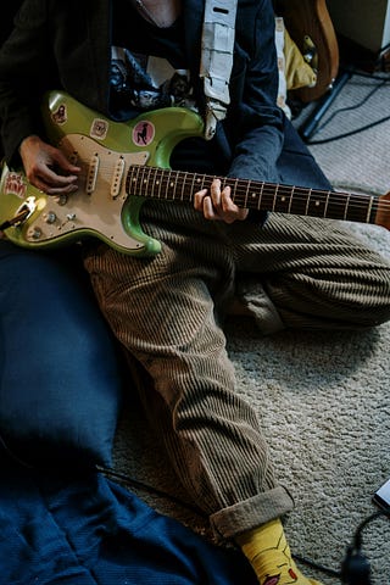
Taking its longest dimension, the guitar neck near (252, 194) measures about 0.4 m.
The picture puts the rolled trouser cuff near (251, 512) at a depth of 1.6 m.
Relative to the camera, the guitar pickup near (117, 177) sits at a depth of 1.9 m.
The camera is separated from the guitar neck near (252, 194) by 1.7 m.
